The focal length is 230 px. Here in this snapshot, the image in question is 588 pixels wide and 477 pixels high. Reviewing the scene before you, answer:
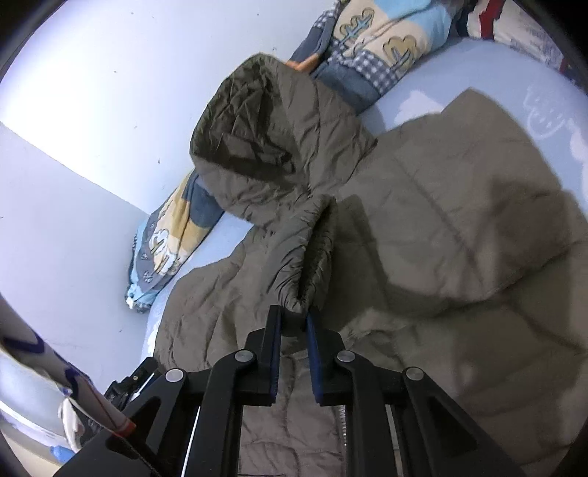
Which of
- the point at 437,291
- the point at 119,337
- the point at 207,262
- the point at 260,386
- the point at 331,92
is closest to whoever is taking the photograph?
the point at 260,386

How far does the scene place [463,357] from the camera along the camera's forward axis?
0.10 m

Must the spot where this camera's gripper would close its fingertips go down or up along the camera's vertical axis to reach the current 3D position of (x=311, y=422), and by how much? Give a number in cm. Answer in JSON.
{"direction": "down", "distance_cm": 10.7}

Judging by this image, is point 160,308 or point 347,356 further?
point 160,308

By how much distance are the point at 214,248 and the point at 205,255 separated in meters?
0.04

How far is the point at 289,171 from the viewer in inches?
15.51

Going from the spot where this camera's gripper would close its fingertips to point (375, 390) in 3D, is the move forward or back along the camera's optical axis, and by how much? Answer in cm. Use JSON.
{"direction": "back", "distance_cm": 7.2}

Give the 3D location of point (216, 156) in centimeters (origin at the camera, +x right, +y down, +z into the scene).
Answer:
(-12.4, -16.4, 34.3)

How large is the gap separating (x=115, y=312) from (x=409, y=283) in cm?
106.8

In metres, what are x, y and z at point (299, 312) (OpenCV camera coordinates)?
(0.005, 0.032, 0.118)

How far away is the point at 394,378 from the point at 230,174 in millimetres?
332

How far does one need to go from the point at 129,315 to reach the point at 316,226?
39.98 inches

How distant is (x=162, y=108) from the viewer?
2.263 ft

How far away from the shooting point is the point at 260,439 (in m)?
0.17

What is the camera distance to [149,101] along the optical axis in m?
0.65

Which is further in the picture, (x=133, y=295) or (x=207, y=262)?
(x=133, y=295)

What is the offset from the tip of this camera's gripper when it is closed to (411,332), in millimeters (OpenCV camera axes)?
(85, 21, 8)

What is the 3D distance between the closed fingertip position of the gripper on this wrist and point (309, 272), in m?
0.03

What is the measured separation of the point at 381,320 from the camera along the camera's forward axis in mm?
149

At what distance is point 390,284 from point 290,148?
31.9 centimetres

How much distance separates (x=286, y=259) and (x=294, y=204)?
0.625ft

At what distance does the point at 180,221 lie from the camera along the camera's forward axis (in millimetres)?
587

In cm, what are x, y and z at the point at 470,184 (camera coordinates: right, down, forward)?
(13.8, -5.3, 12.7)

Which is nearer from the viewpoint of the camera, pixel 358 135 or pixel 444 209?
pixel 444 209

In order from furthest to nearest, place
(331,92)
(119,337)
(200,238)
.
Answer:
(119,337), (200,238), (331,92)

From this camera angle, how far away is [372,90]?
318 mm

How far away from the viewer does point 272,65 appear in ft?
0.83
